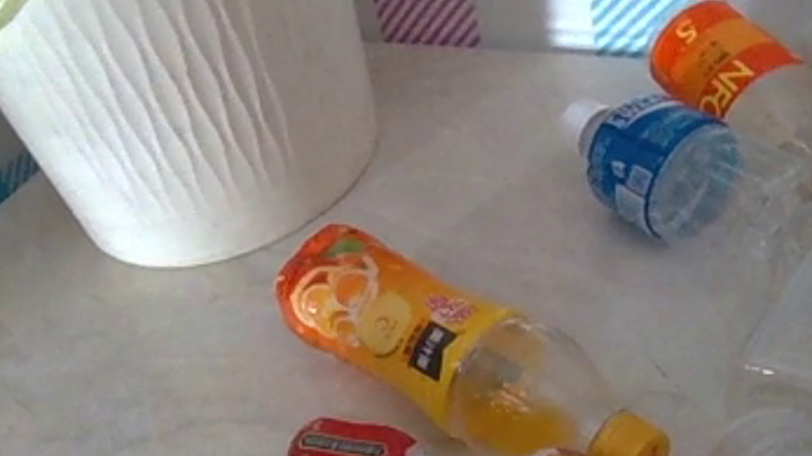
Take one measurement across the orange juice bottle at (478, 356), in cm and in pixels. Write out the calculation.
Physical span: about 5.9 cm
Edges: (442, 427), (504, 306)
Span in the image = sqrt((504 - 442)^2 + (427 - 306)^2) = 136 px
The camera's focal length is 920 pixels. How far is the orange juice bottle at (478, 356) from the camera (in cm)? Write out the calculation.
Distance from the camera = focal length * physical span / span in the image = 920 * 5.9 / 136 = 39.9 cm
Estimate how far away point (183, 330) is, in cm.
54.3
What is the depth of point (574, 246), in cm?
49.9
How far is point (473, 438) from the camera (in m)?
0.393
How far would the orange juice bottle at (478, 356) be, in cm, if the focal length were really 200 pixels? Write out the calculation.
Distance from the camera = focal length * physical span / span in the image = 200 * 5.9 / 136 = 8.7 cm
